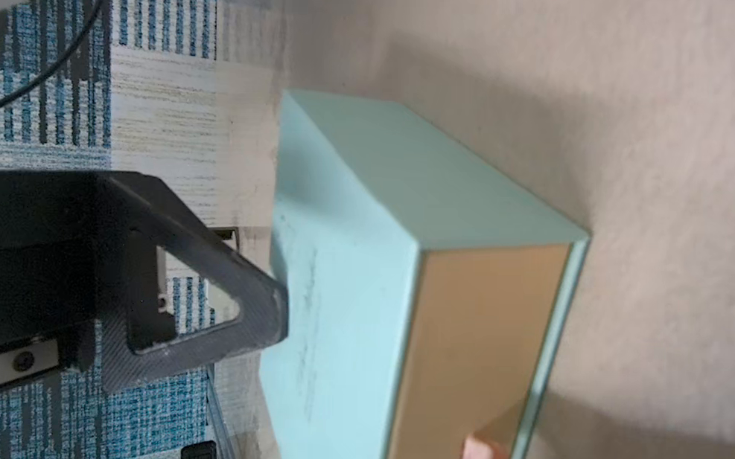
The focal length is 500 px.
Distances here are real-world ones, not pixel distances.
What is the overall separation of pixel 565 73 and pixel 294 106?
72 millimetres

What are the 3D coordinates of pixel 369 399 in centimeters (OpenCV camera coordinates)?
(0.1, 2.8, 9.2)

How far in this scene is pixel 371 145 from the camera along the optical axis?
11.5cm

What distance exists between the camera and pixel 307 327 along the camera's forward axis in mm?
129

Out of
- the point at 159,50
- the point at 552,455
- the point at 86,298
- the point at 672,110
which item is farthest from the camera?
the point at 159,50

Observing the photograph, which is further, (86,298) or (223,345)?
(86,298)

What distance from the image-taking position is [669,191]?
0.223ft

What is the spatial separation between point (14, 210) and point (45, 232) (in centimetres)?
1.1

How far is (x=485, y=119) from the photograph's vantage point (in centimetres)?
11.4

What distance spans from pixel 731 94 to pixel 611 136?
22 mm

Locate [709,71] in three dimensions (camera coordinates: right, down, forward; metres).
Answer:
(0.048, -0.021, 0.061)

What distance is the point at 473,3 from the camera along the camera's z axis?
11.8 centimetres

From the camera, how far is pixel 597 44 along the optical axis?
8.1 centimetres

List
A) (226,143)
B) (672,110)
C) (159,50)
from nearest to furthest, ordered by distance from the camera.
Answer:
(672,110)
(226,143)
(159,50)

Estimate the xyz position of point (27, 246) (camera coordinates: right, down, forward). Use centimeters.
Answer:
(-9.5, 0.4, 17.5)

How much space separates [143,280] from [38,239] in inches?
1.13

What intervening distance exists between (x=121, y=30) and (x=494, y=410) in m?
0.677

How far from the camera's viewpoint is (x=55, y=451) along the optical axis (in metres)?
0.692

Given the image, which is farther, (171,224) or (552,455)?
(171,224)

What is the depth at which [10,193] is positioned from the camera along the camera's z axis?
0.544ft

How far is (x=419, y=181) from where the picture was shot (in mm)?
99

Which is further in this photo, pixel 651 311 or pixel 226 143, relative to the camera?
pixel 226 143

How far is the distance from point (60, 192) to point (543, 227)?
15.1 cm
